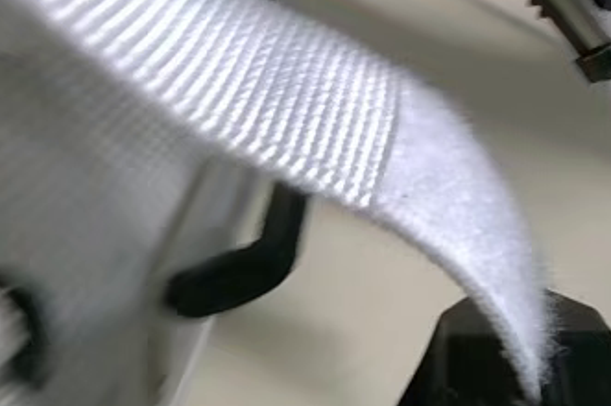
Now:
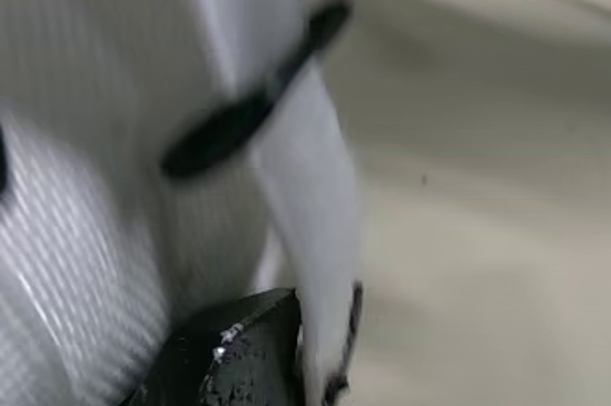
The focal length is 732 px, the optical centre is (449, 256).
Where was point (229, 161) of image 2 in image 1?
moved
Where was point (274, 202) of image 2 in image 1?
moved
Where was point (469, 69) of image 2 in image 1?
hidden
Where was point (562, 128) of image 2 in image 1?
hidden
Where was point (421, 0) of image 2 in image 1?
out of view
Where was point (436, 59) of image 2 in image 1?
hidden
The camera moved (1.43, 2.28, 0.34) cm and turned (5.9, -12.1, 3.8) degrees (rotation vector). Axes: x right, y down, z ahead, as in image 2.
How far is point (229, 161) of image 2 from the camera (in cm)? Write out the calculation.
Match in image 1: it moved, so can't triangulate
Depth ≈ 7.2 cm
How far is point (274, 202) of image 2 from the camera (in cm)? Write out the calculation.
Match in image 1: it moved, so can't triangulate
Depth ≈ 8.1 cm
